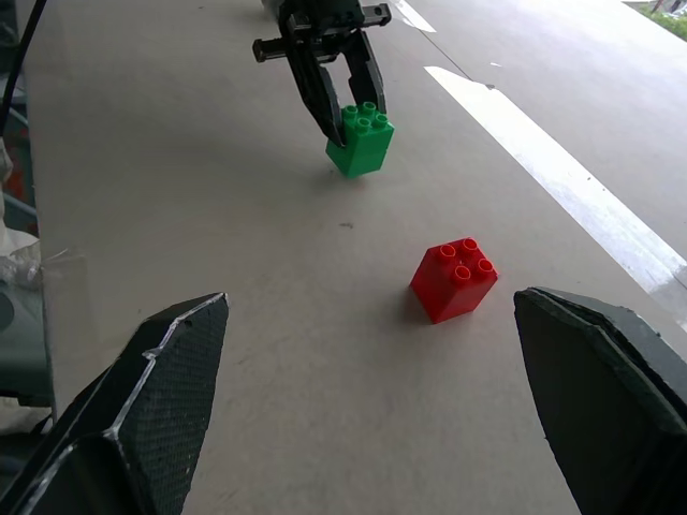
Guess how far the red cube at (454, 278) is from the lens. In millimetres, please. 220 millimetres
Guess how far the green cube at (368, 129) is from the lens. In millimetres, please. 276 millimetres
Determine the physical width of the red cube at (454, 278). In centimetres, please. 4.5 centimetres
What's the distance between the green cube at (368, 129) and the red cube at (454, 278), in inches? 4.6 inches
